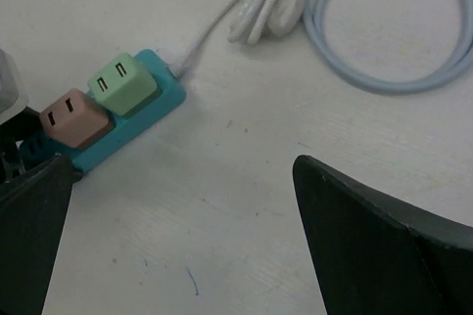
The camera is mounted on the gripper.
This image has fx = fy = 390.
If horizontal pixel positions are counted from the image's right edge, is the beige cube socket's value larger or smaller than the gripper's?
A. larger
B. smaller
A
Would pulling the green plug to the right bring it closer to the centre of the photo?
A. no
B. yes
B
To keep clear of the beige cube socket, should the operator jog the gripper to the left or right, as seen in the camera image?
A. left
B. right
B
